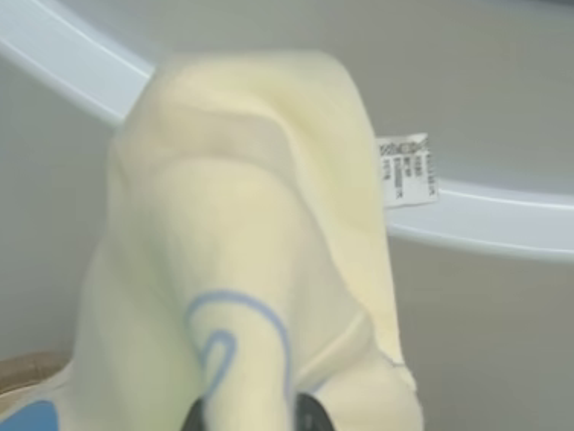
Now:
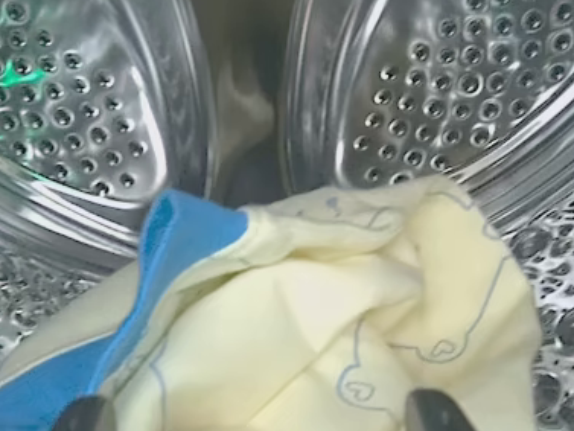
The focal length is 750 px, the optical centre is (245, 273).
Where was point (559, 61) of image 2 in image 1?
out of view
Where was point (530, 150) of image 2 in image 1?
out of view
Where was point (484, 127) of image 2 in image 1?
out of view
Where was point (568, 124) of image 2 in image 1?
out of view
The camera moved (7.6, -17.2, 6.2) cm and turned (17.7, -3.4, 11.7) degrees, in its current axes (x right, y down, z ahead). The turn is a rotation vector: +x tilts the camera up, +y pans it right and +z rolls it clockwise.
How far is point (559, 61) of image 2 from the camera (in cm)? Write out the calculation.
In image 1: out of view, so can't triangulate
Depth by eye: about 39.0 cm
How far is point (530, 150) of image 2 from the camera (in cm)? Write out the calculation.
In image 1: out of view, so can't triangulate
Depth by eye: about 41.5 cm
